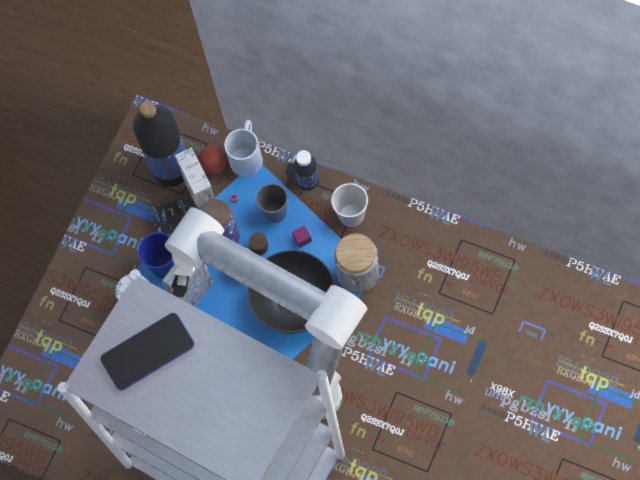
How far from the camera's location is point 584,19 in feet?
9.620

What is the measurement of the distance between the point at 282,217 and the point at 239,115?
2.921 ft

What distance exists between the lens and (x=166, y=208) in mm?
3326

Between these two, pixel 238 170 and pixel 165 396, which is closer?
pixel 165 396

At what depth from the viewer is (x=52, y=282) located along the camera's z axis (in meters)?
3.324

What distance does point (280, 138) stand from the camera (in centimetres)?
417.3

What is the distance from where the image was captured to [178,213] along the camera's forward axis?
10.893ft

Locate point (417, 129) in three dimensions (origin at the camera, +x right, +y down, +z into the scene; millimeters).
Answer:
(235, -266, 3734)

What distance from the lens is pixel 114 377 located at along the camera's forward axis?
259.5 cm

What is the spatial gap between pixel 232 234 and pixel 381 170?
913mm

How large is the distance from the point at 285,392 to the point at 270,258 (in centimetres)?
69.6

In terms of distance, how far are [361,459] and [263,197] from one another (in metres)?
0.594

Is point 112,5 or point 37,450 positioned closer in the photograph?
point 37,450

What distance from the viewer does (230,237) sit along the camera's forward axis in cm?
325.4

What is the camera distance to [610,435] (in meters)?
3.131

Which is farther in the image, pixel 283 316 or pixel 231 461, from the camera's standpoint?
pixel 283 316

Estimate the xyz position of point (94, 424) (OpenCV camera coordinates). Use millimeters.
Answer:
(-411, 336, 2822)
